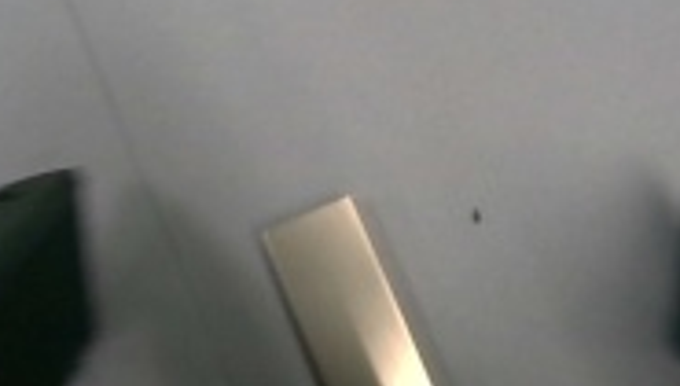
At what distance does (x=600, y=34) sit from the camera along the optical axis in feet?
0.352

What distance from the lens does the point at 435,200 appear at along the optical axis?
0.343 feet

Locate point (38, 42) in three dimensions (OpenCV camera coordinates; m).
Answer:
(-0.040, -0.020, 0.105)

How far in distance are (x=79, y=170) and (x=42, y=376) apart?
0.037 metres

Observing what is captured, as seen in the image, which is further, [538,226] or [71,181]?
[538,226]

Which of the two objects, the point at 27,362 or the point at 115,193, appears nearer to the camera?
the point at 27,362

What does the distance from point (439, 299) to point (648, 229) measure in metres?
0.029

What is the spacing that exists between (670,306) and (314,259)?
1.81 inches

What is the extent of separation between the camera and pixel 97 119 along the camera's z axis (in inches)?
4.11

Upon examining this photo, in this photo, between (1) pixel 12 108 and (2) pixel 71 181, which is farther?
(1) pixel 12 108

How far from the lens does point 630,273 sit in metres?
0.104

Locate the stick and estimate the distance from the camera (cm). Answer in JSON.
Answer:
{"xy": [365, 347], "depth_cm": 10.0}

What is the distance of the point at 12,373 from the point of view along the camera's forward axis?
0.067 meters

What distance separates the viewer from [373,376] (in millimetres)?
100

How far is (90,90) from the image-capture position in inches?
4.13

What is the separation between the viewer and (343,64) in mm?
106

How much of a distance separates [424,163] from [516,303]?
21mm

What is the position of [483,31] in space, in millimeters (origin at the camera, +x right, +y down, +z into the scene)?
(19, -22, 107)
